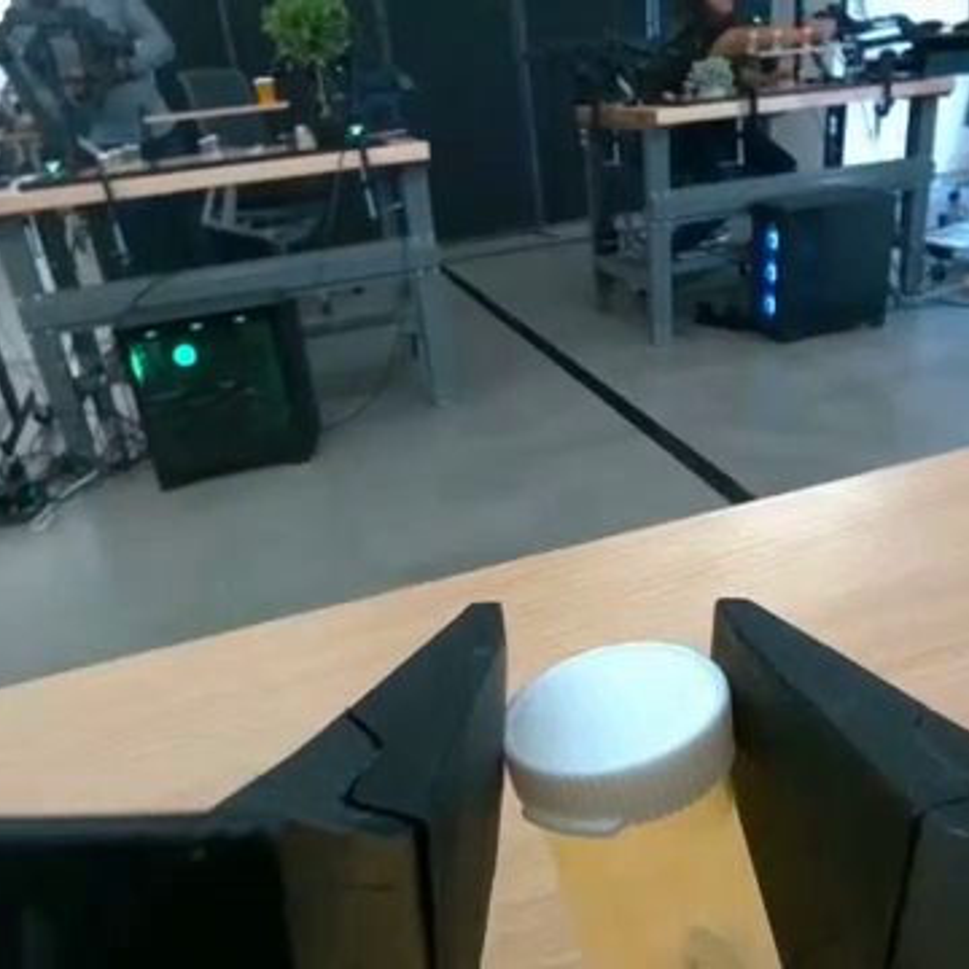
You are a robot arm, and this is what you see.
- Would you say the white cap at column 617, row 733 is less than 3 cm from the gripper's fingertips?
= Yes.
